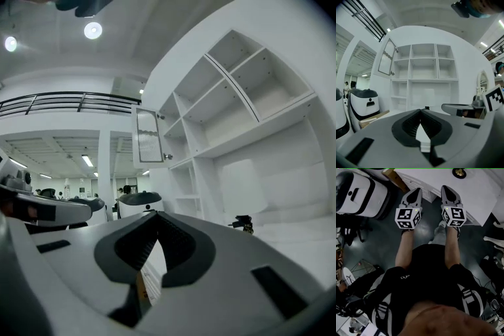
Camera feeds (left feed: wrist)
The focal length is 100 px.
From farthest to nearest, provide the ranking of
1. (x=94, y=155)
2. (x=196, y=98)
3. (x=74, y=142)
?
(x=94, y=155) > (x=74, y=142) > (x=196, y=98)

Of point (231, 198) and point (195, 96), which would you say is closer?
point (231, 198)

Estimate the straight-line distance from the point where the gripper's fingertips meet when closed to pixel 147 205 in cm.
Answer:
98.2

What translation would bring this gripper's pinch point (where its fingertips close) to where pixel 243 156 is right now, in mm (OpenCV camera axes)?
(498, -123, 448)

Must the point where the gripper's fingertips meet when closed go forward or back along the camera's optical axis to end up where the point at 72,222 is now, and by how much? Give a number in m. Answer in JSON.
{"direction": "back", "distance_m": 0.021}

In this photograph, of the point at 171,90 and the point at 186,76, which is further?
the point at 171,90

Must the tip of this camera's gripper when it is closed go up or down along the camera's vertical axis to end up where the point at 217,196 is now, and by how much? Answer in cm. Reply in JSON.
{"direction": "down", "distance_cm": 14.8}

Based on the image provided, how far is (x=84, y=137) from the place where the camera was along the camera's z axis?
6.408ft

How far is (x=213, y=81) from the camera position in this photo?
23.97 inches

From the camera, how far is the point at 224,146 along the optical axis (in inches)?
19.11

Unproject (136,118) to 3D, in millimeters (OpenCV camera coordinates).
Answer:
(-271, -433, 778)

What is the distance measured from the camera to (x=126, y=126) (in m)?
1.879

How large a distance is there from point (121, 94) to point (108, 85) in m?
0.968

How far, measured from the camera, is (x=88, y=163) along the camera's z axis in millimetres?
2935

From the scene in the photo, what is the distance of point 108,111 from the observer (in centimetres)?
191.6

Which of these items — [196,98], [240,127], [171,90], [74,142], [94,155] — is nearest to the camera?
[240,127]

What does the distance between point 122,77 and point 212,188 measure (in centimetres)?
418.1

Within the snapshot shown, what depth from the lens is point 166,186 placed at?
135.4 centimetres

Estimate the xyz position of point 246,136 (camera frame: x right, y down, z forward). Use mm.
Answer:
(366, -142, 391)

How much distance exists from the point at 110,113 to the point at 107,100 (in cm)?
41.7

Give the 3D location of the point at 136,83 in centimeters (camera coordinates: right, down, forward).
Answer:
(-108.4, -311.8, 287.4)

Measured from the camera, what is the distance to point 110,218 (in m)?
1.343

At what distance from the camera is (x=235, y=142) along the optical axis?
17.51 inches

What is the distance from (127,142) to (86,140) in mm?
1153

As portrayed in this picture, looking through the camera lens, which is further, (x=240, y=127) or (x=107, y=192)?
(x=107, y=192)

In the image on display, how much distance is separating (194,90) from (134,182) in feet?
14.315

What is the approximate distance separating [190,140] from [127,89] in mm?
4063
